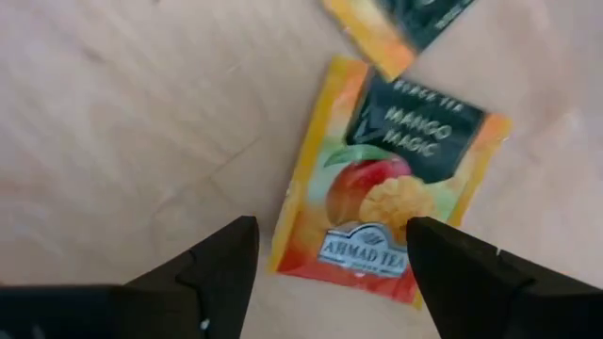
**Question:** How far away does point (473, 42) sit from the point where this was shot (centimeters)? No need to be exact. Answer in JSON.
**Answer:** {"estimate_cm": 9}

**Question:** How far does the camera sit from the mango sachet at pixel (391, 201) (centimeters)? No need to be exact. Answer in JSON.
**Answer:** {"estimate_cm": 10}

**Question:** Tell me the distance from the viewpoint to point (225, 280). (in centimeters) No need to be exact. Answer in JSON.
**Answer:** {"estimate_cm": 7}

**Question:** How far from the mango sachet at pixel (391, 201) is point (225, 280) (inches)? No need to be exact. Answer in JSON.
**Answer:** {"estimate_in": 2}

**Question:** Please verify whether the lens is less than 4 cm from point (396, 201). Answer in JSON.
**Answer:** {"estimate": false}

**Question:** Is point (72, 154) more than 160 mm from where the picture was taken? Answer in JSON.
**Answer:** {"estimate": false}

